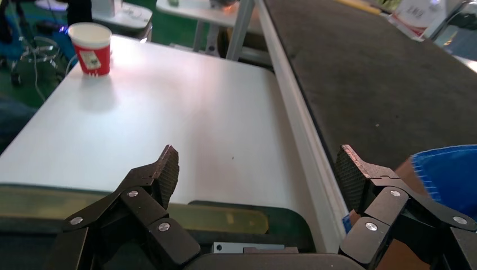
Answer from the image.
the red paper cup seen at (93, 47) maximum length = 0.123 m
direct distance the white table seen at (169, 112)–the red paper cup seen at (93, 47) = 0.219 m
